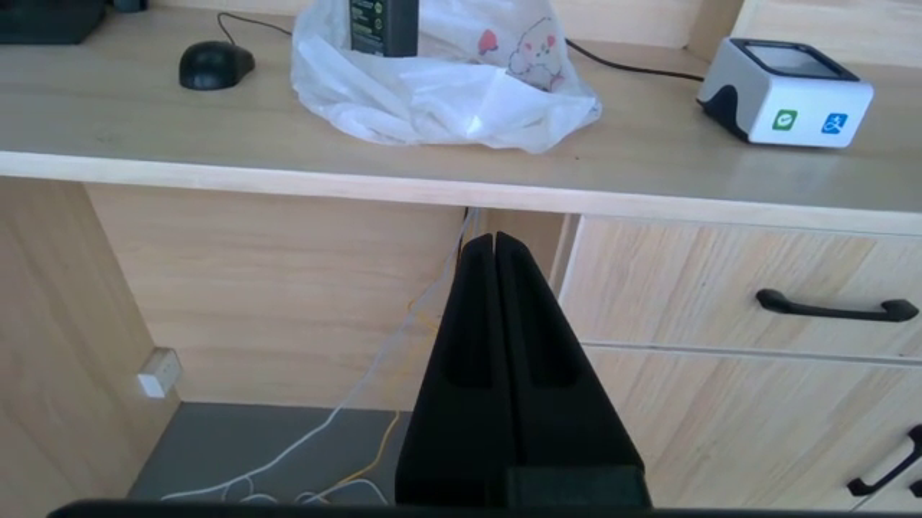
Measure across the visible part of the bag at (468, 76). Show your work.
Actual size ≈ 24.1 cm
Edge pixels: (291, 76), (576, 76)
Size in the image = 576 - 291 = 285 px
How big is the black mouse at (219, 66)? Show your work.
Actual size ≈ 6.8 cm
Edge pixels: (179, 66), (254, 66)
Size in the image = 254 - 179 = 75 px
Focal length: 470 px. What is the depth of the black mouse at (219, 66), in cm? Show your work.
Depth = focal length · actual size / size in the image = 470 · 6.8 / 75 = 42.6 cm
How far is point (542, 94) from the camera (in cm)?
28.1
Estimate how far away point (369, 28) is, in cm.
41.2
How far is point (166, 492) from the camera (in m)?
1.071
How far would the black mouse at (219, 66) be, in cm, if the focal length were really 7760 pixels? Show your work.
Depth = focal length · actual size / size in the image = 7760 · 6.8 / 75 = 703.6 cm
